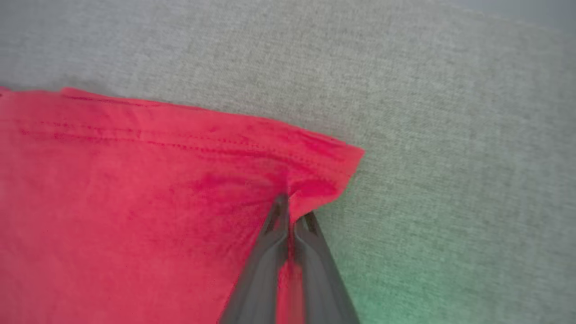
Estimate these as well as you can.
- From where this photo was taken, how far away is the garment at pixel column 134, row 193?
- Around 0.097 meters
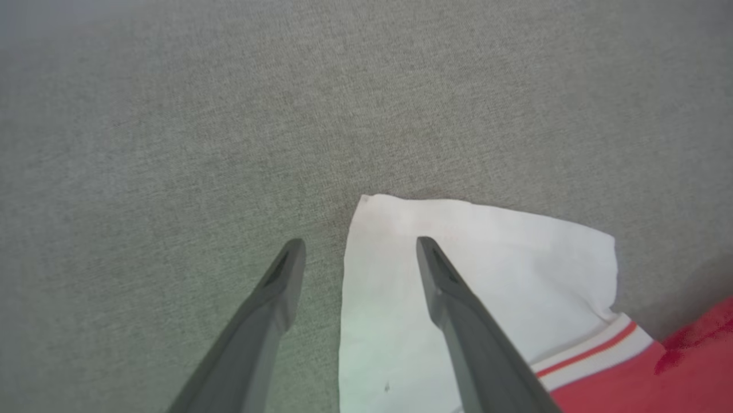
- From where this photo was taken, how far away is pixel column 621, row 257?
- Around 0.141 meters
